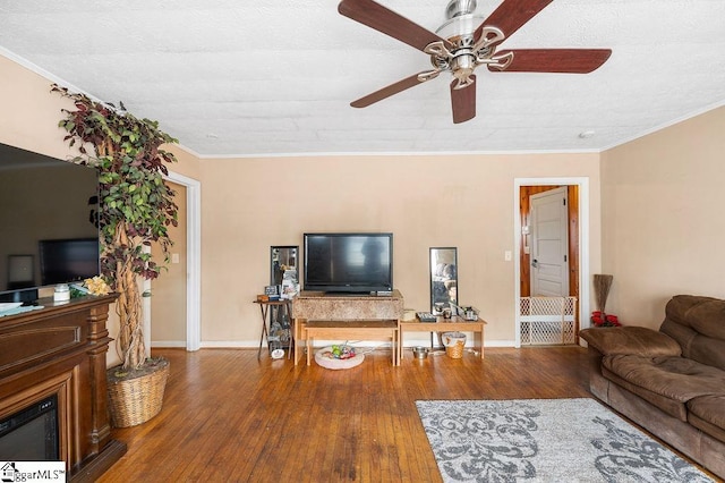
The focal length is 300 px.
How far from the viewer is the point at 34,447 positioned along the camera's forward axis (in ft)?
4.92

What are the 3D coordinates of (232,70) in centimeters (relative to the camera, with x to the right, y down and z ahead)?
(-86, -113, 200)

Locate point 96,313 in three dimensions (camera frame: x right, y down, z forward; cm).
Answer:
(-158, 43, 179)

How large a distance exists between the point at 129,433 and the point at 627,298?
480cm

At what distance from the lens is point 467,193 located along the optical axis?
3807 millimetres

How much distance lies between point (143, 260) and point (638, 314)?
4.70 meters

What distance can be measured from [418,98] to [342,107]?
0.63 m

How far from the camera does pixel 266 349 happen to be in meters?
3.71

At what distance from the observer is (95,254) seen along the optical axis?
6.37ft

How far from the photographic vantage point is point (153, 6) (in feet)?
4.82

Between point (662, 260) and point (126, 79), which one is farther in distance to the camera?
point (662, 260)

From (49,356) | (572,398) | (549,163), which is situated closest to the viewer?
(49,356)

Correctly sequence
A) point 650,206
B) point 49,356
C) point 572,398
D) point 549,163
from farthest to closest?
point 549,163
point 650,206
point 572,398
point 49,356

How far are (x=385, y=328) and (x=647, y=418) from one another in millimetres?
2068

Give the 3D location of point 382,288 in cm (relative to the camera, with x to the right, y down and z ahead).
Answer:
(23, 54, 345)

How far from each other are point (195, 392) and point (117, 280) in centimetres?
121

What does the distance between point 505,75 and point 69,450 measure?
347cm

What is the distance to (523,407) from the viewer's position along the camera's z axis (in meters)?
2.40

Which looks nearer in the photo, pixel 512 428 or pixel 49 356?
pixel 49 356

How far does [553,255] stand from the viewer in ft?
14.9

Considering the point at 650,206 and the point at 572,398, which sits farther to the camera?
the point at 650,206

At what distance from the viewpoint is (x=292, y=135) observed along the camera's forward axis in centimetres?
318

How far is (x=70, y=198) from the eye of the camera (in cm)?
179
